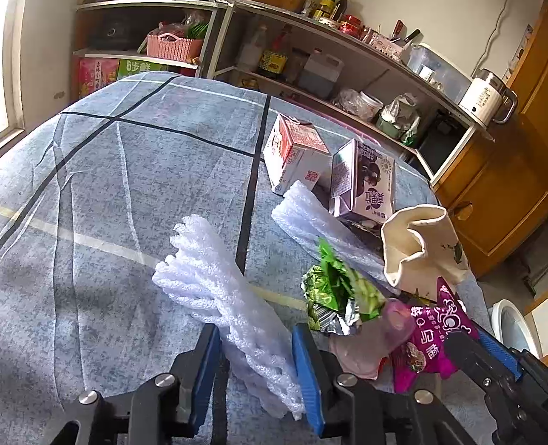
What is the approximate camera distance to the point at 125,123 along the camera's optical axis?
9.12 inches

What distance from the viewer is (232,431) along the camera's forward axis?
87 mm

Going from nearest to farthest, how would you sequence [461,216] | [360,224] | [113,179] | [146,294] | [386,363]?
[146,294] < [386,363] < [113,179] < [360,224] < [461,216]

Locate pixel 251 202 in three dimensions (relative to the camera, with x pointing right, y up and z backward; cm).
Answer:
(-1.8, 1.6, -20.9)

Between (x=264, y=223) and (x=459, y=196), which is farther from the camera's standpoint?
(x=459, y=196)

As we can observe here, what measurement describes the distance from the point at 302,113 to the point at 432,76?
2.495 feet

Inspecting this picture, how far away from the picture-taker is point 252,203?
208 mm

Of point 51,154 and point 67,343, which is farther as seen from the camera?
point 51,154

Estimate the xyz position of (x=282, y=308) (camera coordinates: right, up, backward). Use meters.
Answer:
(0.005, -0.052, -0.153)

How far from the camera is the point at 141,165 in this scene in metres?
0.193

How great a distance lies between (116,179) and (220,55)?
3.036 feet

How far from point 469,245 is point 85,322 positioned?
5.572ft

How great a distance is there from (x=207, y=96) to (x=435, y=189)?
1199 millimetres

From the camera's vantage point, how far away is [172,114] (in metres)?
0.280

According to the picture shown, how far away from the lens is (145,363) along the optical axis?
101 millimetres

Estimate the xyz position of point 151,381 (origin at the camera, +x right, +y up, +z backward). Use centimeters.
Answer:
(-4.0, -5.0, -6.6)

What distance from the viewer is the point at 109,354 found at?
0.095m

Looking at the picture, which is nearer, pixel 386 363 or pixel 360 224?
pixel 386 363

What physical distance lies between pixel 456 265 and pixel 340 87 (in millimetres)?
1197

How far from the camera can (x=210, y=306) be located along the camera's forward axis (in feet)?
0.394

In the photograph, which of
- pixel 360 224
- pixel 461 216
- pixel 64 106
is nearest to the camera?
pixel 360 224

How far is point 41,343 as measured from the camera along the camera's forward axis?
79 millimetres

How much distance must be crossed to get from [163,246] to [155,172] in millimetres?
75
